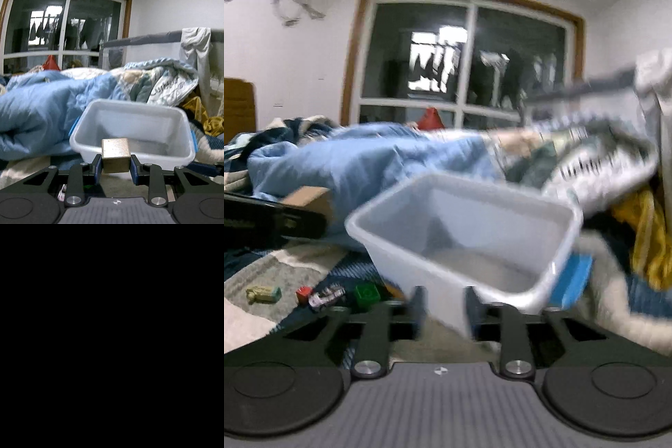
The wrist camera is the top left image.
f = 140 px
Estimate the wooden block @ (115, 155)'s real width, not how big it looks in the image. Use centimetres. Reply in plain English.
The span of the wooden block @ (115, 155) from edge to edge is 2.8 centimetres.

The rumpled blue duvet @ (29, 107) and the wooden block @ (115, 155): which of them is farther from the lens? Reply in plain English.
Comparing the wooden block @ (115, 155) and the rumpled blue duvet @ (29, 107), the more distant object is the rumpled blue duvet.

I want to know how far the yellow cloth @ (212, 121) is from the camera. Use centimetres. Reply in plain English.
The estimated depth of the yellow cloth @ (212, 121) from the camera is 45.6 centimetres.

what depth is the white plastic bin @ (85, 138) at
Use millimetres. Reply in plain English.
Along the camera's viewing axis, the white plastic bin @ (85, 138) is 358 millimetres out.

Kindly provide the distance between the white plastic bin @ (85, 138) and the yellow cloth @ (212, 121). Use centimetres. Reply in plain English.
In the real scene, the white plastic bin @ (85, 138) and the yellow cloth @ (212, 121) are separated by 45.6 centimetres, point to point.

